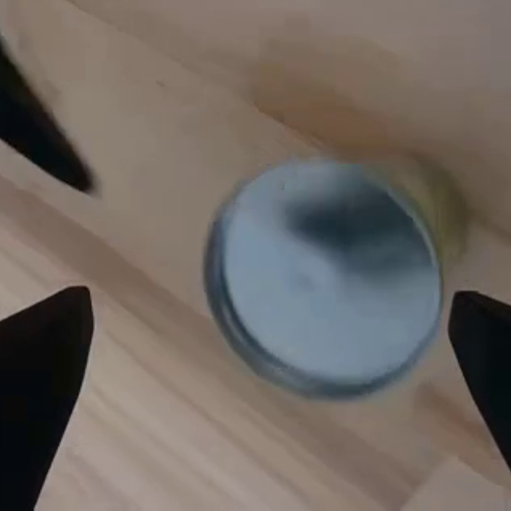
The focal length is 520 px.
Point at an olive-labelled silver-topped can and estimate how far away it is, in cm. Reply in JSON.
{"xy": [338, 238], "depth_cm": 14.1}
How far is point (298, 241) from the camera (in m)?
0.149
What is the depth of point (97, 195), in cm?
29.8
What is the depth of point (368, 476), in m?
0.251
